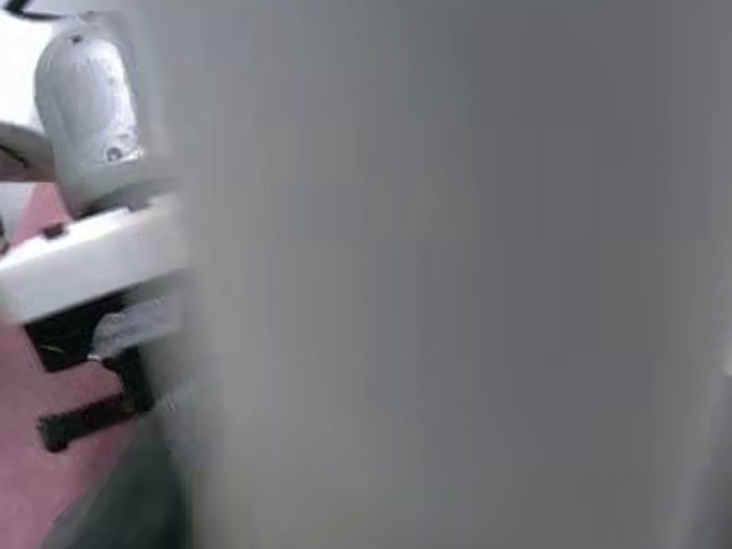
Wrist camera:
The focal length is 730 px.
The range from the camera to the blurred leg at pixel [475, 308] is 6.0 cm.
The segment joining the spot at [102, 163] and the blurred leg at pixel [475, 308] has a length of 18.9 cm.
The camera sees the spot at [172, 542] at a depth of 6.3 cm.
Between the spot at [31, 113] and the spot at [527, 206], the one lying at greater depth is the spot at [31, 113].
The Euclidean distance from the spot at [104, 120] to the spot at [20, 503] measures 15.8 cm.
Seen from the camera, the spot at [163, 104] lies at a depth of 6.5 cm.
The spot at [102, 163] is at a depth of 22.2 cm.
